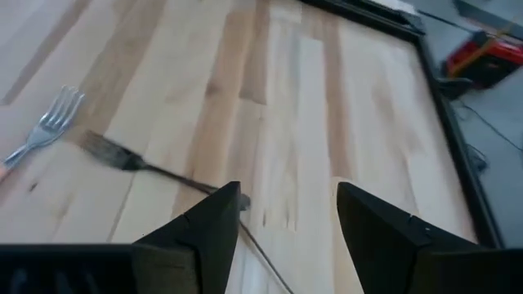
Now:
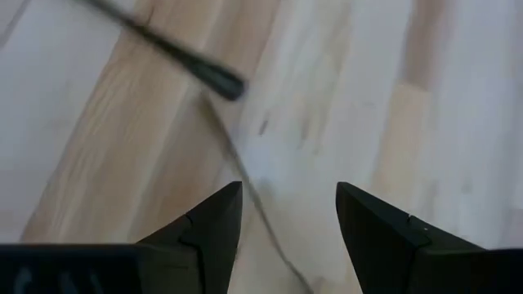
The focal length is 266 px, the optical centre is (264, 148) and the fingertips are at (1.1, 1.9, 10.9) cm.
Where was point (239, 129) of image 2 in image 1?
[251, 224]
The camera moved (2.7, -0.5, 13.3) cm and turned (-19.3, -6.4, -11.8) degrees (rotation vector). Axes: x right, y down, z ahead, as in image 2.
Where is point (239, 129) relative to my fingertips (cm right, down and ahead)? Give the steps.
Same point in image 1: (251, 224)
Lens distortion: small
With the camera's turn undone = (251, 224) rotated by (19.3, 6.4, 11.8) degrees = (275, 132)
Shift in x = 275 - 239 = 36 px
Pixels from centre = 275 - 264 = 11 px
Depth = (focal length * move right - pixels from centre * move ahead) / shift = (266 * 2.7 - 11 * 13.3) / 36 = (718.2 - 146.3) / 36 = 571.9 / 36 = 15.9 cm
Right of the camera = (x - centre x) * depth / focal length = (239 - 264) * 15.9 / 266 = -1.5 cm
Down from the camera = (y - centre y) * depth / focal length = (129 - 148) * 15.9 / 266 = -1.1 cm
From the fingertips = (right, down, depth) - fingertips = (-1.5, -1.1, 15.9) - (1.1, 1.9, 10.9) = (-2.6, -3.0, 5.0) cm
Is that point where the fingertips would close? no
